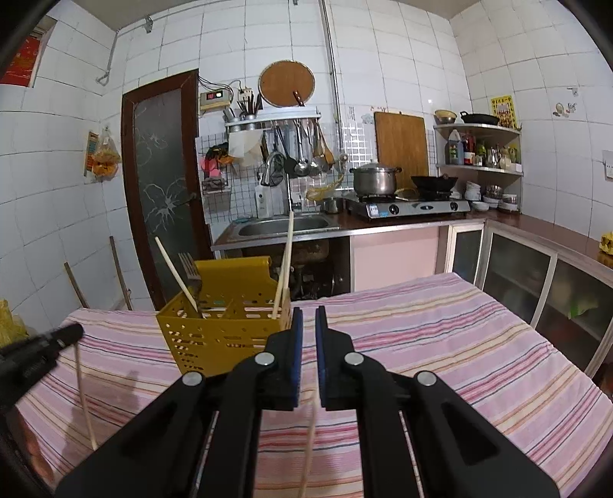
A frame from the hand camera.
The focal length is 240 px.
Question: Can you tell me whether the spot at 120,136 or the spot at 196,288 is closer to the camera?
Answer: spot at 196,288

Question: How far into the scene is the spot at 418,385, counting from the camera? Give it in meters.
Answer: 0.06

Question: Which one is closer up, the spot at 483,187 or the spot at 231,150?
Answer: spot at 231,150

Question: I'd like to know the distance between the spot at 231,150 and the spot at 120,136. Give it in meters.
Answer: 1.00

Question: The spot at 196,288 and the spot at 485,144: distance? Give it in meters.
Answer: 2.11

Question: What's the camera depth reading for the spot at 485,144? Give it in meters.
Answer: 1.34

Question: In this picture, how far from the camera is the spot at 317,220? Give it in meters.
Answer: 1.28

